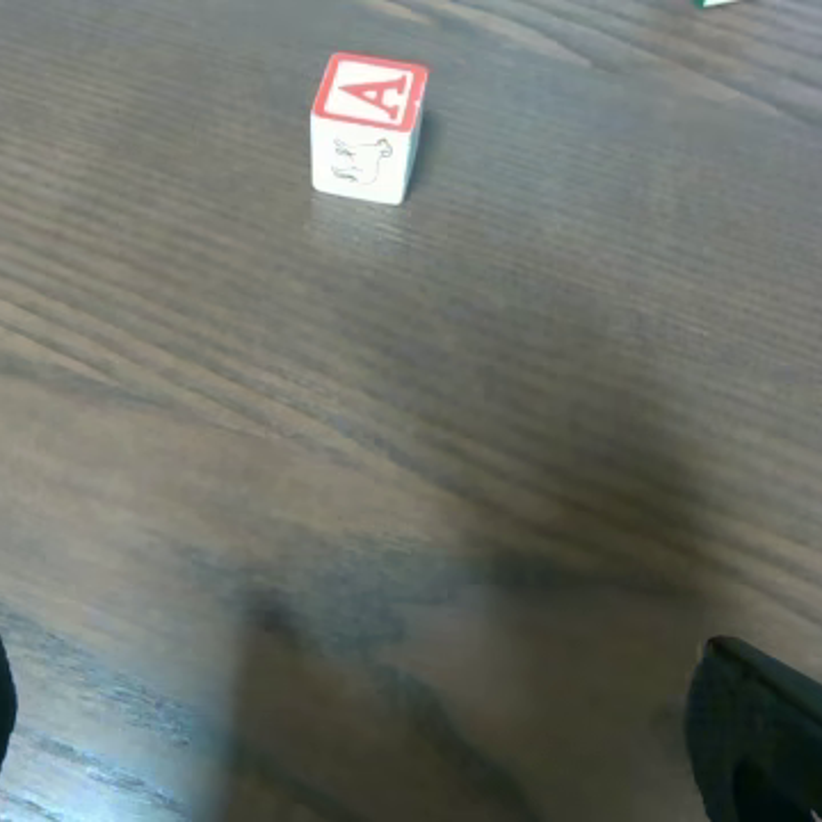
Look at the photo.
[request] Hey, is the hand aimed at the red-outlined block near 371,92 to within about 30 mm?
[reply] no
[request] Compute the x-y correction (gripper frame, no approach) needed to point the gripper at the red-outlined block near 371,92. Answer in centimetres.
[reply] 0.9 cm right and 6.1 cm up
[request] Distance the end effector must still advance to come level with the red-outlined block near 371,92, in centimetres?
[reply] 16.9 cm
